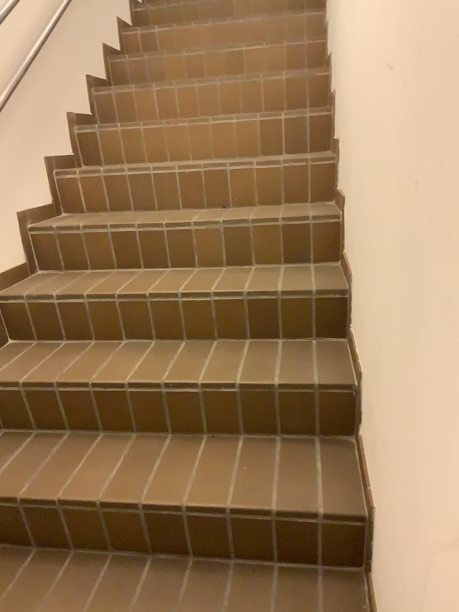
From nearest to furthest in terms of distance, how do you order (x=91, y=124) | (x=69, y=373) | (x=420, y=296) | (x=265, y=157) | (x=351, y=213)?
(x=420, y=296), (x=351, y=213), (x=69, y=373), (x=265, y=157), (x=91, y=124)

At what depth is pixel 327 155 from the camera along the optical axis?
2102mm

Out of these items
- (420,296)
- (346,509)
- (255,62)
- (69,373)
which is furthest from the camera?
(255,62)

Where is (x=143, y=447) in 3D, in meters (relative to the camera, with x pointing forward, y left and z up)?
(1.44, 0.24, -0.42)

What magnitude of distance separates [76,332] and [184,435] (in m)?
0.55

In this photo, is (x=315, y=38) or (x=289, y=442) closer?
(x=289, y=442)

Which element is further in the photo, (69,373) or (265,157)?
(265,157)

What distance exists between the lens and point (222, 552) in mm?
1257

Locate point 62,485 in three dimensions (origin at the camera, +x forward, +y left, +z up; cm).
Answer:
(130, 42, -47)

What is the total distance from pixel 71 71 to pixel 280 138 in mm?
1016

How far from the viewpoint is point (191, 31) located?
3.09m

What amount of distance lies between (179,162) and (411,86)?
1536 millimetres

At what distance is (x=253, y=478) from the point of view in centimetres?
127

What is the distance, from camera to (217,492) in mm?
1236

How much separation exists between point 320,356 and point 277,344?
0.52 feet

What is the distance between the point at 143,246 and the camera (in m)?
1.89

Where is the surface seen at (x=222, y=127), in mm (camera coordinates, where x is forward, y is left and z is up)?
(2303, 28, 783)

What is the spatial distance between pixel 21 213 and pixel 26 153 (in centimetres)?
24

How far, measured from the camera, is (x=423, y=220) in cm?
60

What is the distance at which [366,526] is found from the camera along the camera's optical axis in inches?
45.1

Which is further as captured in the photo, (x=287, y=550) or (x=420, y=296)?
(x=287, y=550)

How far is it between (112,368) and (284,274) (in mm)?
637

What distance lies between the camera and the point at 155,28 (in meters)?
3.12
